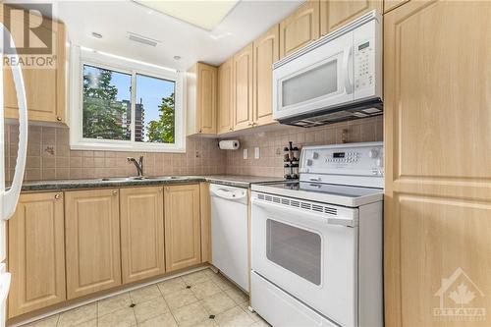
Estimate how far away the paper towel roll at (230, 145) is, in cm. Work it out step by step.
Edges: (218, 144), (240, 144)
True size ≈ 27.0 cm
Apparent size = 240 - 218 = 22 px
Focal length ≈ 230 px
Depth = focal length * true size / apparent size = 230 * 27.0 / 22 = 282.3 cm
